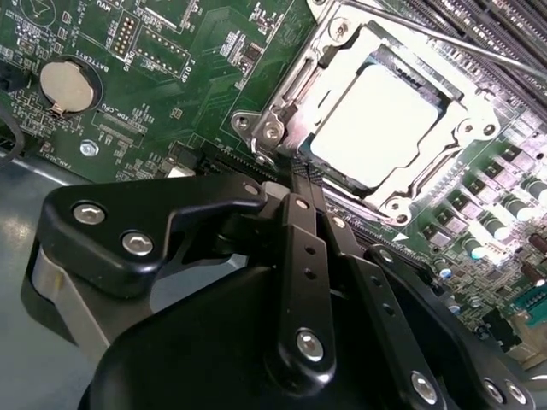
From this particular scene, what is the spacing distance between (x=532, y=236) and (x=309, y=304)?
17.0cm

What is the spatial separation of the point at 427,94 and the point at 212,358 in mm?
129

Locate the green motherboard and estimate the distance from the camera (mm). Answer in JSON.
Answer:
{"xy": [197, 51], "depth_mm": 131}

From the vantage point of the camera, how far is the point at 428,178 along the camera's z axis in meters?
0.157

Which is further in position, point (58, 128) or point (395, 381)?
point (58, 128)

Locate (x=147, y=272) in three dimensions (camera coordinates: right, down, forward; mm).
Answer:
(-25, 14, 69)

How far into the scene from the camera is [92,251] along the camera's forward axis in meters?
0.067

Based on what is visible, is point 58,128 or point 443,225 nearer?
point 58,128

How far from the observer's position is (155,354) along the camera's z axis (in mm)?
57

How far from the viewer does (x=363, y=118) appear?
5.41 inches

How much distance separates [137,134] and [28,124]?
0.152 feet

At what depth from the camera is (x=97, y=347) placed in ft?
0.208

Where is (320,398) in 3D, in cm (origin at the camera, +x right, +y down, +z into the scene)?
(0.9, 3.6, 6.1)

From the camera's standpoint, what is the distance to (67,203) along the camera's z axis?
73mm

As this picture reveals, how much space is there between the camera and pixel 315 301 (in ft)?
0.242

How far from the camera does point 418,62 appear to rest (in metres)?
0.132

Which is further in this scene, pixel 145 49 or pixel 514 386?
pixel 145 49

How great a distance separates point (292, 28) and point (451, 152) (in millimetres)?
88
